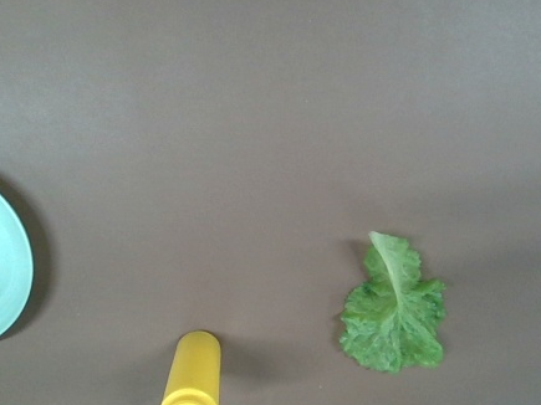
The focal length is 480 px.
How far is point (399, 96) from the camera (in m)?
0.465
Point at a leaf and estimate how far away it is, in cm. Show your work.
Location: (391, 317)
Edges: (345, 300), (442, 305)
Apparent span = √((442 − 345)² + (305 − 300)²) = 97 px
Physical span ≈ 10.6 cm
Distance from the camera = focal length × physical span ÷ apparent span = 480 × 10.6 ÷ 97 = 52.5 cm
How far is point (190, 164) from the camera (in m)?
0.475
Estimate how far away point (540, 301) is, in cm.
52.2
